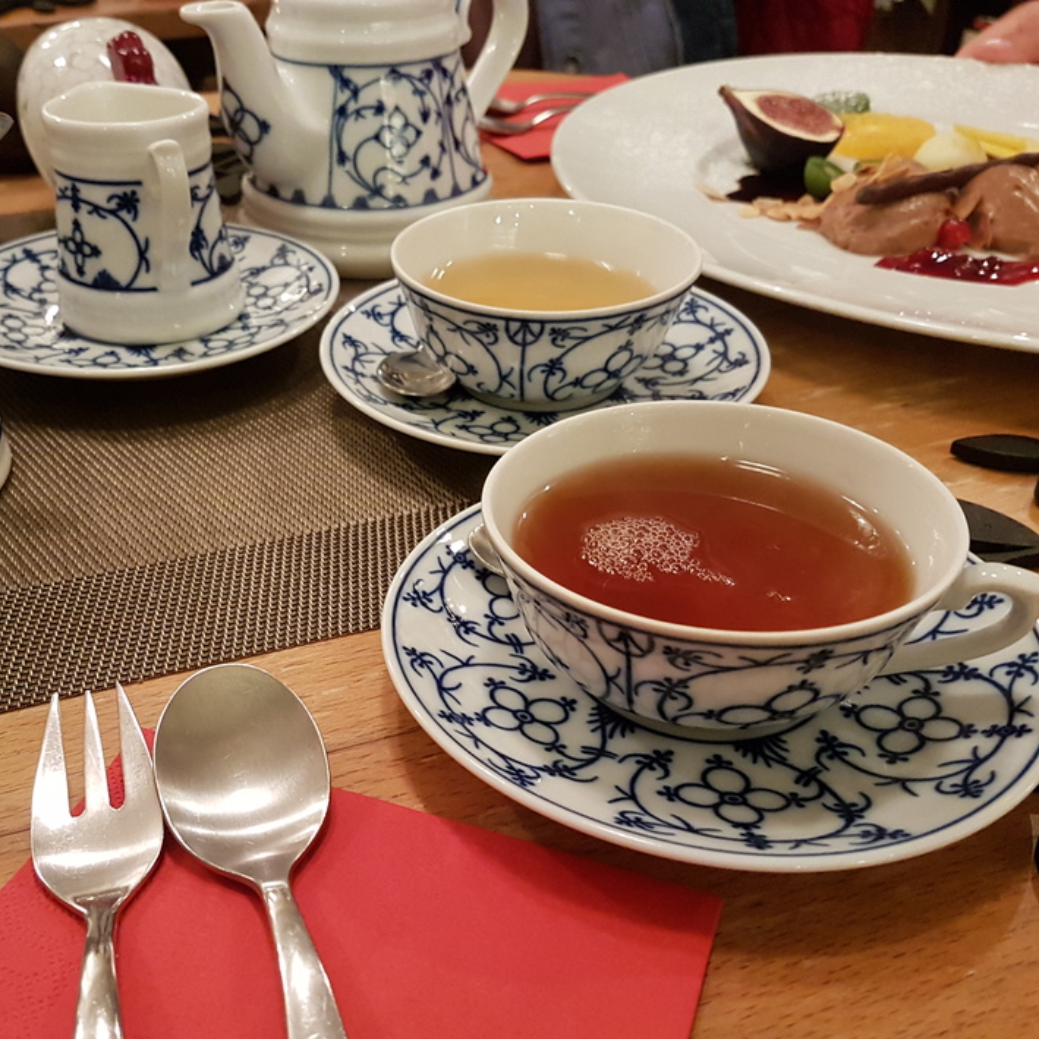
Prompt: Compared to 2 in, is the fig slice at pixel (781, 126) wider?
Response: no

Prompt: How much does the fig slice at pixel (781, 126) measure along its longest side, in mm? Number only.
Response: 54

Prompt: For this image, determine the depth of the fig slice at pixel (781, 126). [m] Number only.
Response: 0.592

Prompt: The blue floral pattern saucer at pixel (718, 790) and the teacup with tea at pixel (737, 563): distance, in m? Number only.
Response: 0.054

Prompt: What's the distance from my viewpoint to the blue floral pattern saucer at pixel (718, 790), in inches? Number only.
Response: 10.3

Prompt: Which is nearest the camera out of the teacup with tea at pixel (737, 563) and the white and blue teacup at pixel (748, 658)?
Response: white and blue teacup

